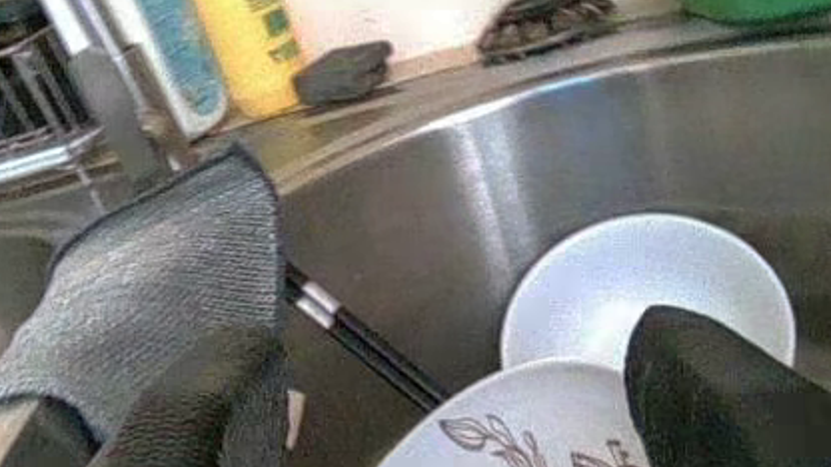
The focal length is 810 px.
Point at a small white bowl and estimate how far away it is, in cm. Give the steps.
Position in the image: (578, 306)
Opposite edges: (514, 296), (781, 286)
Apparent size = √((781 - 514)² + (296 - 286)²) = 267 px
True size ≈ 12.0 cm
Distance from the camera = focal length · true size / apparent size = 810 · 12.0 / 267 = 36.4 cm
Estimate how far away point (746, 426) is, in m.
0.071
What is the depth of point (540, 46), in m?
0.405
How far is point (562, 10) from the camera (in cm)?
41.4
